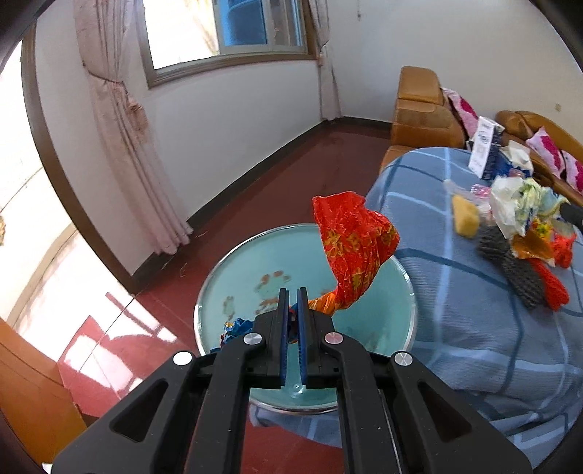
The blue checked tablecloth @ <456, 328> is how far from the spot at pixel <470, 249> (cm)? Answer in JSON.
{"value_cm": 11.8}
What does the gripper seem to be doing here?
It seems to be handling an orange-red item over a round, pale green container.
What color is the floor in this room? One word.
Red
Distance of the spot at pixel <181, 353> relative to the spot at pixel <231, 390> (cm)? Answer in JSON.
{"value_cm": 2.6}
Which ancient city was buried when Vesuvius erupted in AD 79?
Pompeii
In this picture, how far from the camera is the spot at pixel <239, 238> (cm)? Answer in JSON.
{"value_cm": 121.4}
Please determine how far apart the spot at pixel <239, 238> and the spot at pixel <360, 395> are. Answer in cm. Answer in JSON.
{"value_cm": 120.6}
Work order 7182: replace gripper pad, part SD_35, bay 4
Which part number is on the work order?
SD_35
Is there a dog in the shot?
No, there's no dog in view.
